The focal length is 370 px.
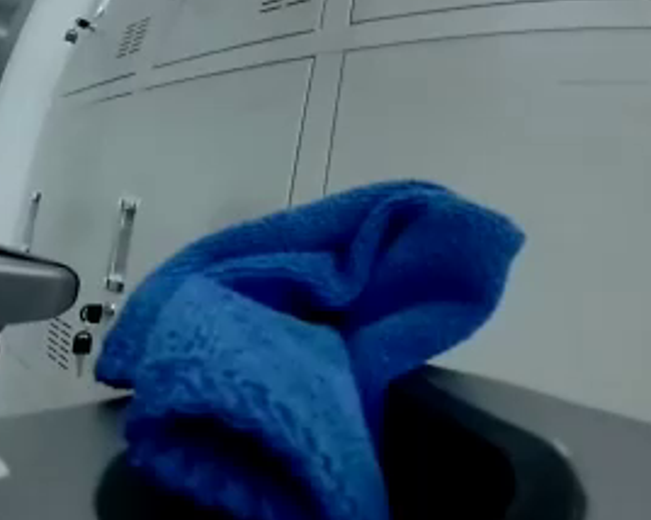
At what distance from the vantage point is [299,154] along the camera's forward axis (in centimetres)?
30.3

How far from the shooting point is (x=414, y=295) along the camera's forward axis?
9.5 cm

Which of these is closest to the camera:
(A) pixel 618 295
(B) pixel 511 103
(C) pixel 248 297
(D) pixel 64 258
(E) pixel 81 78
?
(C) pixel 248 297

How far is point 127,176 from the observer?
0.417m

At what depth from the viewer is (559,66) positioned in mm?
209

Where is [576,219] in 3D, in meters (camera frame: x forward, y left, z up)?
(0.204, -0.159, 0.019)

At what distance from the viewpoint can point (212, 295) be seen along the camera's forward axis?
3.25 inches

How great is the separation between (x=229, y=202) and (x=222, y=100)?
0.381ft

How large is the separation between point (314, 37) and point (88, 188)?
37.1 centimetres

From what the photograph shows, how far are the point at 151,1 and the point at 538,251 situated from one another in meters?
0.632

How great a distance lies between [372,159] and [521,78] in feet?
0.420

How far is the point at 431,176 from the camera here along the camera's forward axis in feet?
0.821

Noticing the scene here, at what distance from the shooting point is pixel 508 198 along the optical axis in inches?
8.85

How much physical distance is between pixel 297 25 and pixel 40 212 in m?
0.521

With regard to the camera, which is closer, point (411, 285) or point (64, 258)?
point (411, 285)

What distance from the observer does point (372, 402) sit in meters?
0.094

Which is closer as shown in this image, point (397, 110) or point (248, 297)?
point (248, 297)

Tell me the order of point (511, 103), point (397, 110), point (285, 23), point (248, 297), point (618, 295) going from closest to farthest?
1. point (248, 297)
2. point (618, 295)
3. point (511, 103)
4. point (397, 110)
5. point (285, 23)

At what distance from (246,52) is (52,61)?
1.802ft

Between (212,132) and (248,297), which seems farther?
(212,132)

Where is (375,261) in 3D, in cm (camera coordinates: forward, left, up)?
(9.6, -1.3, -0.1)

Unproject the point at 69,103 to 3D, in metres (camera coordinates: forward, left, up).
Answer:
(0.539, 0.459, 0.253)

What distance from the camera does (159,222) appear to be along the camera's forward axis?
37.8 cm
